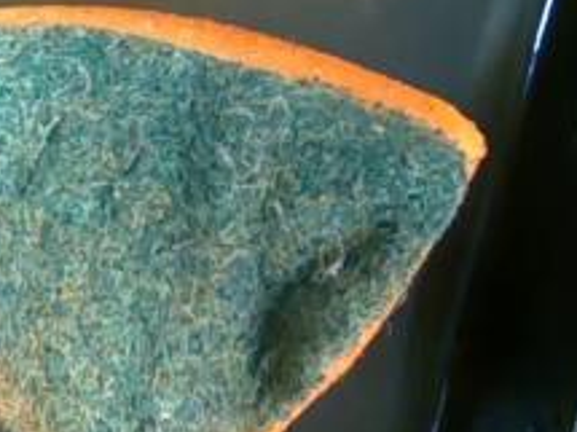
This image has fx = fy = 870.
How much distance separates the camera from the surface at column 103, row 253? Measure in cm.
about 7.9cm

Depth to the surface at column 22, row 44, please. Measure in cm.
about 7.9cm

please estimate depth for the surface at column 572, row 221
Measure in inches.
about 6.1in

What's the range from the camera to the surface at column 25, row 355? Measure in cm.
about 7.8cm

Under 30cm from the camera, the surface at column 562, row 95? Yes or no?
yes

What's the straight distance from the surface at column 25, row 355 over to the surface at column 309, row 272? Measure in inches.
about 1.1in

